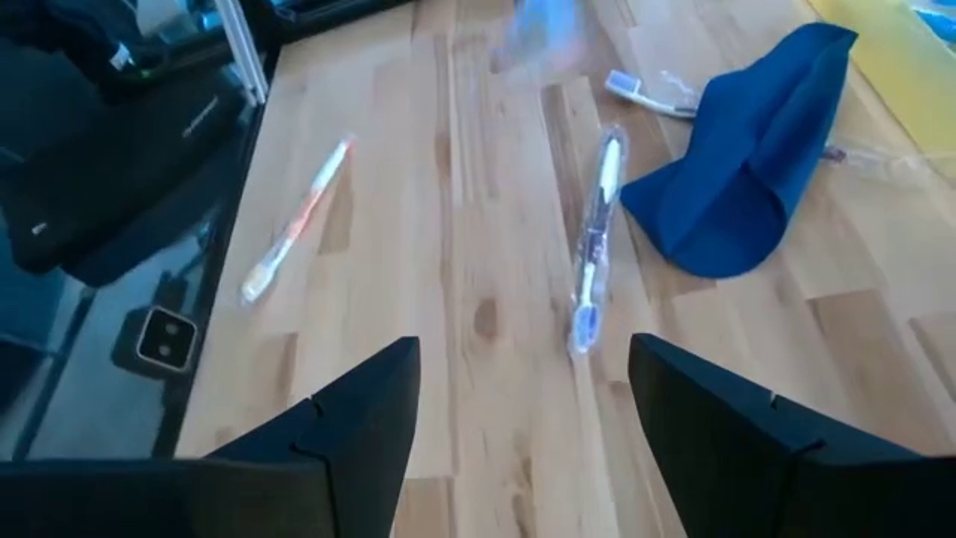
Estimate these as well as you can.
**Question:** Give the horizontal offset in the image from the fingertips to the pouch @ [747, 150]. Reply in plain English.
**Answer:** Roughly 0.162 m right.

